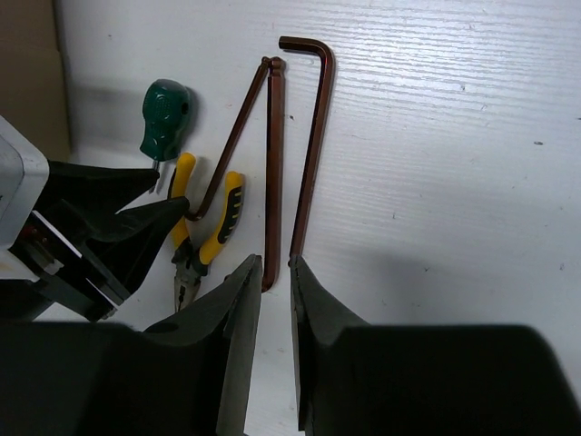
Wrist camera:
Query: If the goal is to move the gripper away from the larger hex key @ [313, 136], is the correct sideways direction left or right?
Result: left
Query: Which way across the photo must the pliers @ [212, 249] be dragged so that it reaches the larger hex key @ [313, 136]? Answer right or left.
Result: right
Query: Would a 200 millimetres forward shift leave the gripper's fingertips short of the pliers @ [212, 249]? (Y/N)
Result: N
Query: For the pliers @ [212, 249] to reach the larger hex key @ [313, 136], which vertical direction in the image does it need to move?
Result: up
